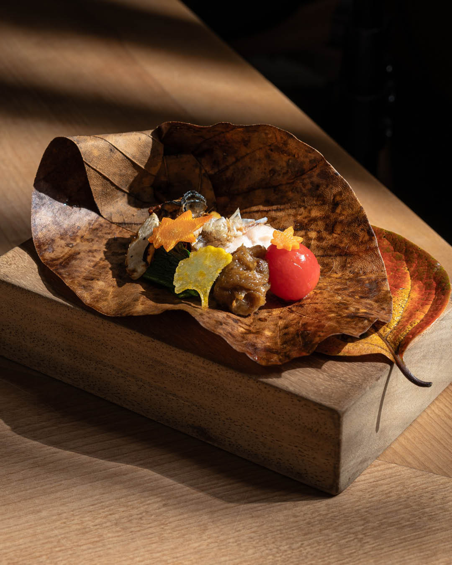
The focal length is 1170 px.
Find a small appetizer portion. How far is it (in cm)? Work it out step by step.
Position in the image: (221, 256)
Edge pixels: (132, 240), (317, 277)
Span in pixels = sqrt((317 - 132)^2 + (277 - 240)^2) = 189 px
Real span: about 8.2 cm
Depth = focal length * real span / span in pixels = 1170 * 8.2 / 189 = 50.8 cm
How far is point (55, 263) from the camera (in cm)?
53.2
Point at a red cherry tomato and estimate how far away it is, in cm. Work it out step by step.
Position in the image: (292, 272)
Edge pixels: (272, 245), (308, 293)
Span in pixels = sqrt((308 - 272)^2 + (293 - 245)^2) = 60 px
Real span: about 2.6 cm
Depth = focal length * real span / span in pixels = 1170 * 2.6 / 60 = 50.7 cm
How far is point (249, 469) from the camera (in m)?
0.494
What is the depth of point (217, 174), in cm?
57.0
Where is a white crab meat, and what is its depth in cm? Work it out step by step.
Position in the image: (234, 232)
Edge pixels: (198, 235), (274, 230)
Span in pixels = sqrt((274 - 198)^2 + (235 - 230)^2) = 76 px
Real span: about 3.4 cm
Depth = focal length * real span / span in pixels = 1170 * 3.4 / 76 = 52.3 cm
